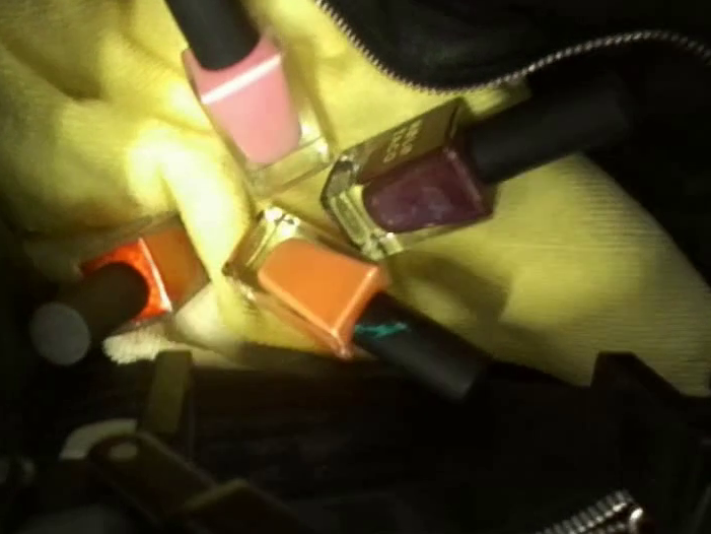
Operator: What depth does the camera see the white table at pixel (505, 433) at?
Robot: I don't see a white table.
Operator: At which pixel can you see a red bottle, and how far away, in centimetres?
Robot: (176, 271), 22.3 centimetres
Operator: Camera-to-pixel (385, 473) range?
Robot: 18.5 centimetres from the camera.
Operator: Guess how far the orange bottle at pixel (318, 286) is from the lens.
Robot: 21.7 centimetres, roughly.
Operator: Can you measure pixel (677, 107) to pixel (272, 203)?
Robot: Estimated: 11.0 centimetres.
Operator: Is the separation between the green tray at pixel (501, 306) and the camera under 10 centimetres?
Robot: I can't see the green tray here.
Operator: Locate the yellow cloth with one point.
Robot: (38, 107)
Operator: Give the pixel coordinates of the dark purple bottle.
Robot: (429, 195)
